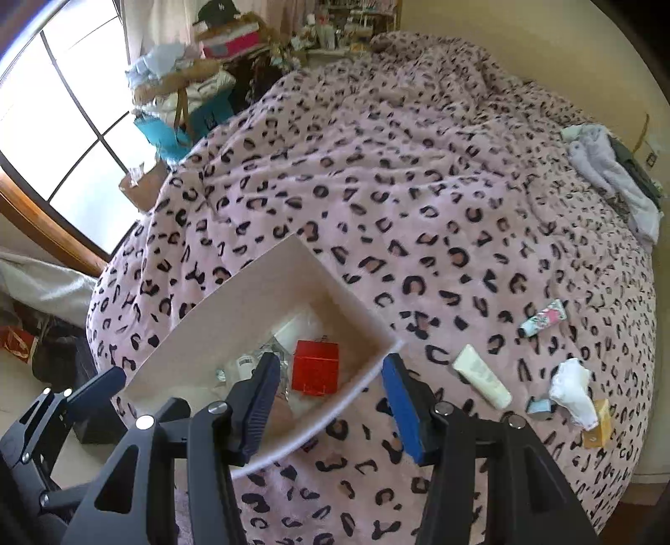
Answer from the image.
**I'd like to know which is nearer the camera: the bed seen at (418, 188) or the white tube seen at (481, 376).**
white tube

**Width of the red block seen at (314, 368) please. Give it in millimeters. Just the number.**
53

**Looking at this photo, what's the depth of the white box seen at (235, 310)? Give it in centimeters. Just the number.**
19.9

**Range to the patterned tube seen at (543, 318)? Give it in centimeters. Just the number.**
31.1

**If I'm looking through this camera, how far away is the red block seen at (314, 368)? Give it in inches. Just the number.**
10.7

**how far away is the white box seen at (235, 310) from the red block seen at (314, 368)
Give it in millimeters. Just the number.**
117

